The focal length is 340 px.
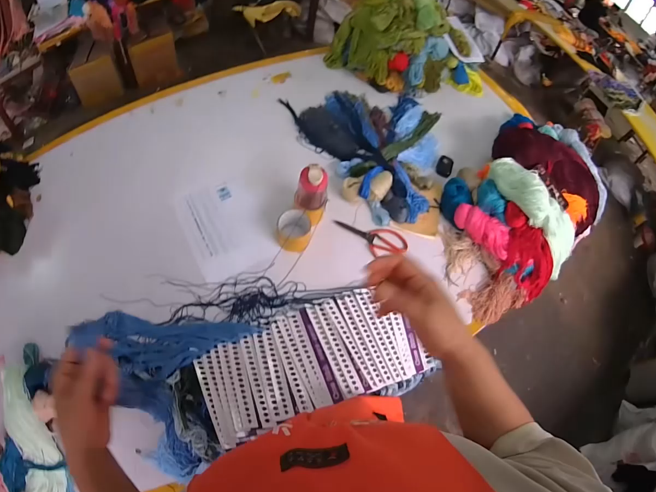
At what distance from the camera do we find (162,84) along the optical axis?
2069 millimetres

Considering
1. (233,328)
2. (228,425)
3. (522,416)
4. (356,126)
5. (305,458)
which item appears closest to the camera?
(305,458)

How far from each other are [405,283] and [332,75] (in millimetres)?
1087

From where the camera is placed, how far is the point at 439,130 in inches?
44.83

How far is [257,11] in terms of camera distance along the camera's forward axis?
181.5 cm

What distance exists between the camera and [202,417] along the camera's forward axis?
0.587m

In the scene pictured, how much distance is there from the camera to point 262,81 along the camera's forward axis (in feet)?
3.714

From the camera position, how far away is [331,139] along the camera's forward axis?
1011mm

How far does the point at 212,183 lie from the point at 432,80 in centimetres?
94.2

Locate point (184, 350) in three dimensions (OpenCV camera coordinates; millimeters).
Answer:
(-329, 241, 696)

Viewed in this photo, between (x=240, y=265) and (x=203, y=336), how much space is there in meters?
0.202

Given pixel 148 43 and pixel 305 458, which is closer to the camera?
pixel 305 458

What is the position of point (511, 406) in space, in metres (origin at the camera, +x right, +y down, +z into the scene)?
(0.223, 0.196, 0.332)

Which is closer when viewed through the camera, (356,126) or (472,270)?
(472,270)

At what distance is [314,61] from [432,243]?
2.888ft

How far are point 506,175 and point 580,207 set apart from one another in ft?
1.037

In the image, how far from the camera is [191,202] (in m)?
0.880

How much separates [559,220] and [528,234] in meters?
0.109

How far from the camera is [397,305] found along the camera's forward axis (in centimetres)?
37.2

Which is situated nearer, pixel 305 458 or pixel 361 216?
pixel 305 458

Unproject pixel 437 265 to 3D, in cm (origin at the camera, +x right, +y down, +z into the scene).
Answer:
(30.6, 5.5, 90.5)

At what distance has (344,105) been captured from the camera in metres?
1.096

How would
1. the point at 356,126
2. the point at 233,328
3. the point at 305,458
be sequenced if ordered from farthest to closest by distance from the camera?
the point at 356,126 → the point at 233,328 → the point at 305,458
